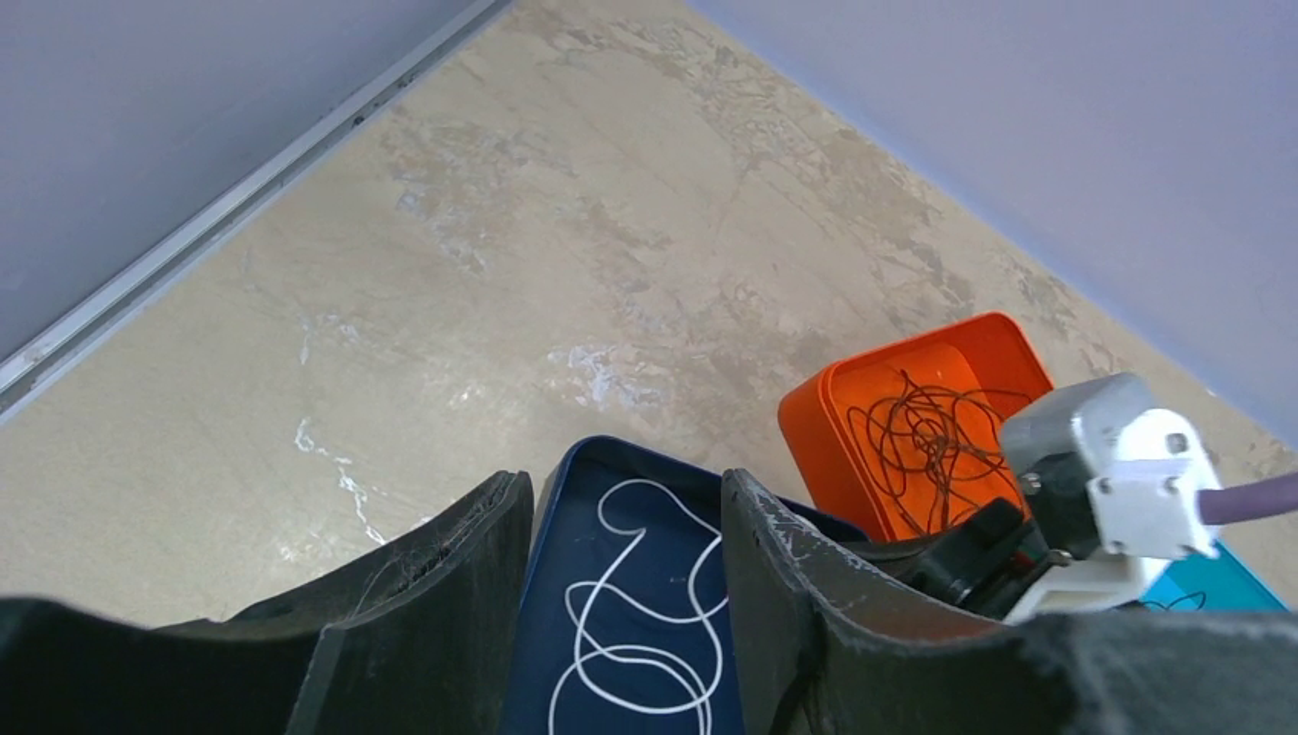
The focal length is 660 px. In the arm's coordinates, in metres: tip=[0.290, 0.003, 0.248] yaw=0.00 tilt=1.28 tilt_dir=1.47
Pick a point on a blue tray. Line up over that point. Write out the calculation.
Blue tray: at (574, 544)
Where the gripper would land: (501, 596)
Error right in the picture ≈ 0.037 m
Error up in the picture ≈ 0.029 m
Picture right, in the arm's axes = (cos(yaw), sin(yaw)) = (cos(0.00), sin(0.00)) = (1.000, 0.000)
Picture up, in the arm's axes = (-sin(yaw), cos(yaw)) = (0.000, 1.000)
Move = error right × picture right + error up × picture up = 0.037 × (1.000, 0.000) + 0.029 × (0.000, 1.000) = (0.037, 0.029) m
New position = tip + move = (0.290, 0.003) + (0.037, 0.029) = (0.327, 0.032) m
Distance to move = √(0.037² + 0.029²) = 0.047 m
Lined up before the move (within 0.02 m)? 0.047 ≥ 0.02, so no
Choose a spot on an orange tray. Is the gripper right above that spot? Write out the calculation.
Orange tray: at (975, 356)
Where the gripper would land: (501, 596)
Error right in the picture ≈ 0.339 m
Error up in the picture ≈ 0.186 m
Picture right, in the arm's axes = (cos(yaw), sin(yaw)) = (cos(0.00), sin(0.00)) = (1.000, 0.000)
Picture up, in the arm's axes = (-sin(yaw), cos(yaw)) = (0.000, 1.000)
Move = error right × picture right + error up × picture up = 0.339 × (1.000, 0.000) + 0.186 × (0.000, 1.000) = (0.339, 0.186) m
New position = tip + move = (0.290, 0.003) + (0.339, 0.186) = (0.629, 0.189) m
Distance to move = √(0.339² + 0.186²) = 0.387 m
Lined up (within 0.02 m)? 0.387 ≥ 0.02, so no
